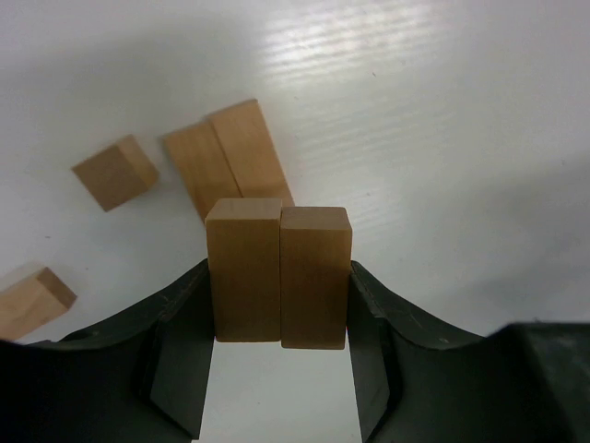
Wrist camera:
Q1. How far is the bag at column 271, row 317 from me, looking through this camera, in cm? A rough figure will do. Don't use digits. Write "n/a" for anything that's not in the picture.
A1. n/a

Q2. Find a white table and give the pixel. Write "n/a" for anything that's not in the picture.
A2. column 443, row 112

Q3. Locate a short cube with one point. Write "n/a" for anything that's not in the picture.
A3. column 115, row 172

Q4. What's the spatial distance between pixel column 90, row 188 and pixel column 403, row 408, in cm? A rough figure will do. Don't use digits.
A4. Sixteen centimetres.

